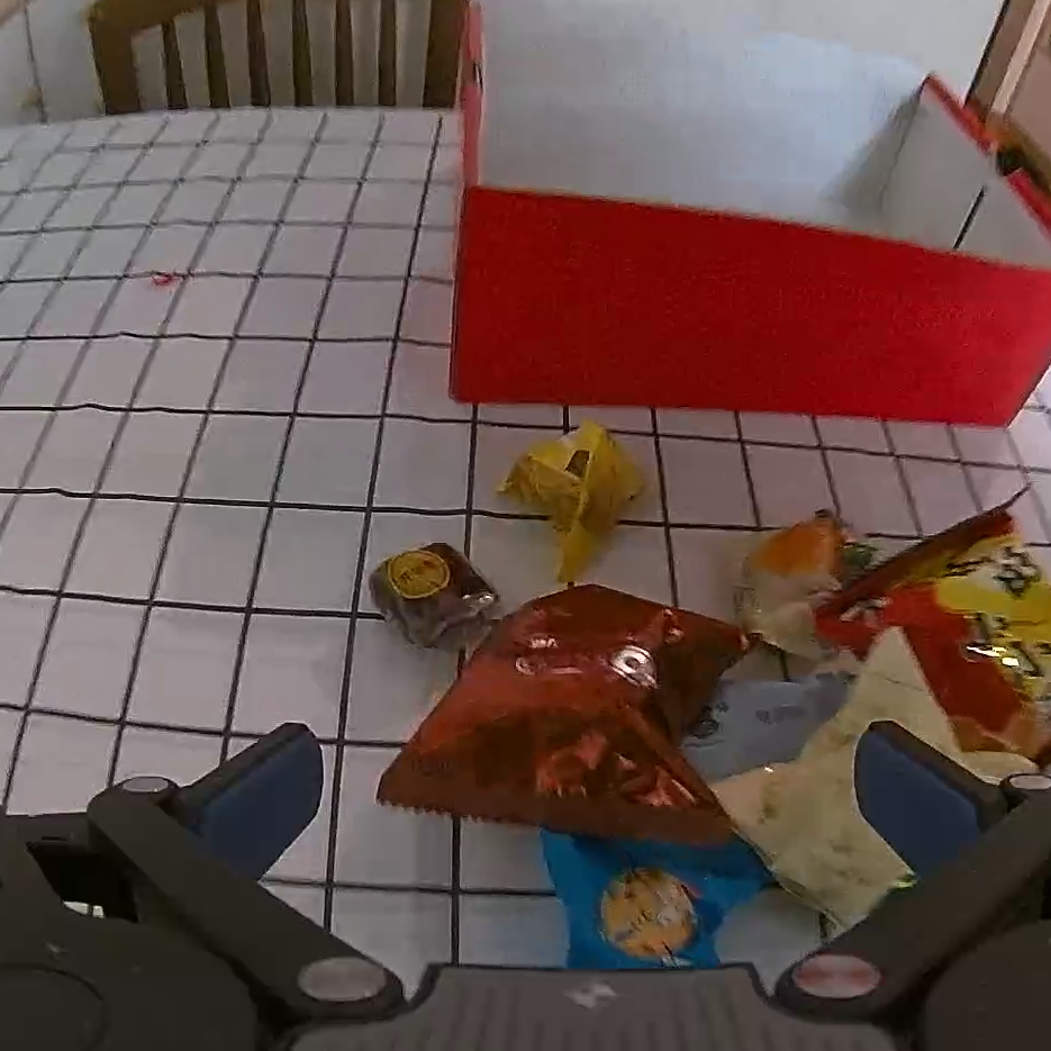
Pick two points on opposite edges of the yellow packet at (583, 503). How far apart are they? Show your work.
Actual span ≈ 4.2 cm
Edge pixels: (545, 442), (606, 539)
Apparent span = √((606 - 545)² + (539 - 442)²) = 115 px
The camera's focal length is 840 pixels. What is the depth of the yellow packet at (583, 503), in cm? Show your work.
Distance from the camera = focal length · actual span / apparent span = 840 · 4.2 / 115 = 30.7 cm
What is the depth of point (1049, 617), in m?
0.238
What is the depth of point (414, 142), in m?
0.484
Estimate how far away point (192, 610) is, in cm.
27.7
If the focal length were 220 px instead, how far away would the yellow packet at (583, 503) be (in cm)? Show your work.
Distance from the camera = focal length · actual span / apparent span = 220 · 4.2 / 115 = 8.0 cm
